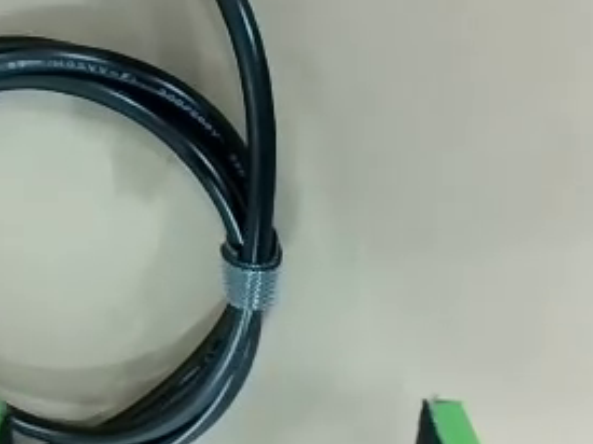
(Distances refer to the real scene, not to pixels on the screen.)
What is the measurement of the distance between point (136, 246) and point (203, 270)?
19mm

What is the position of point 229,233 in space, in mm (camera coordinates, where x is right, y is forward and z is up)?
(-16, 190, -3)

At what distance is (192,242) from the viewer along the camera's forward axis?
0.687ft

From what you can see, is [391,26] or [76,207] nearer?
[391,26]

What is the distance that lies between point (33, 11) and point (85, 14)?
0.53 inches

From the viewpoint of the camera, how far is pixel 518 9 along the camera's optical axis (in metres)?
0.180

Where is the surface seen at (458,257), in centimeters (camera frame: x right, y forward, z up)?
(4.4, 21.1, -1.0)

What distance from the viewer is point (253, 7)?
7.11 inches

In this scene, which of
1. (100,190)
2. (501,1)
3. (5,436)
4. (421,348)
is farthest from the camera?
(421,348)

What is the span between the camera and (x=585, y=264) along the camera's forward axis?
8.35 inches

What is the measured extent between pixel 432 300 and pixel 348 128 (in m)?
0.057

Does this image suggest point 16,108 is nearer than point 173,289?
Yes

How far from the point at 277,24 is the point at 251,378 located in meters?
0.106

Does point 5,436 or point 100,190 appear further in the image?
point 100,190

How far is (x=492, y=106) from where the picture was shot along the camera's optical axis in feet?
0.628

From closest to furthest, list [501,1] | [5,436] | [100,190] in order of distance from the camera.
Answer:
[5,436] < [501,1] < [100,190]

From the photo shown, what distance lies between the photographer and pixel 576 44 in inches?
7.24

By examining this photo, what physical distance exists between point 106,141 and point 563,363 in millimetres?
149

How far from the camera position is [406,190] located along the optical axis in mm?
202

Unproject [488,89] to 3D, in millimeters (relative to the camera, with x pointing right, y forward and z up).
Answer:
(48, 190, 33)

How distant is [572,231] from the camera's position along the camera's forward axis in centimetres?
20.7

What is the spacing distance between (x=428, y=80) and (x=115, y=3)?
7.9 cm

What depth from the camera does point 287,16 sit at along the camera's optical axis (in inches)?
7.14
